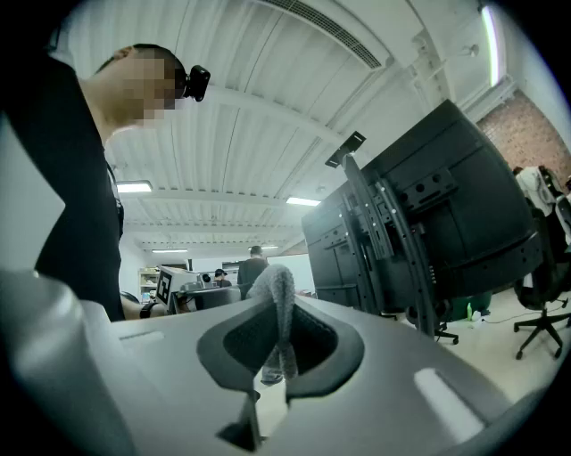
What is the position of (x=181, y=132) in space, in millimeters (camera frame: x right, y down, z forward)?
(-1249, -1154, 1166)

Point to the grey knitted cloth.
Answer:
(277, 289)

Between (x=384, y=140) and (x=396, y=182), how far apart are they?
2.082m

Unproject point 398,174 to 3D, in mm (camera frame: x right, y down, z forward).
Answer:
(486, -237, 463)

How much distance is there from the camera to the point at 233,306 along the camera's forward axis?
77mm

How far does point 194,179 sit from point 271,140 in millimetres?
1407

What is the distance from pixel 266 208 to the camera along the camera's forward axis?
3.273m

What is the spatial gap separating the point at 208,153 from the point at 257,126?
2.543 feet

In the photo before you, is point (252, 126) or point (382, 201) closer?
point (382, 201)

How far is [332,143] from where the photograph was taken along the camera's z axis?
1773mm

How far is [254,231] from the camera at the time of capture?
4.163m

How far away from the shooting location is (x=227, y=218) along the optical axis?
10.971 feet

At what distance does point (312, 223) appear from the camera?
3.295ft

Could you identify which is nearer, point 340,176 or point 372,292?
point 372,292

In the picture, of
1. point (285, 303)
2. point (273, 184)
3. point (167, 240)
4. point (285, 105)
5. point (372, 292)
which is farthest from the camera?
point (167, 240)

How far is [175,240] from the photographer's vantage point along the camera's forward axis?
3.871 metres

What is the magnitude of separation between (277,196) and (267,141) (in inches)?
53.30

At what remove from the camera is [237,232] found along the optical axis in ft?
12.846
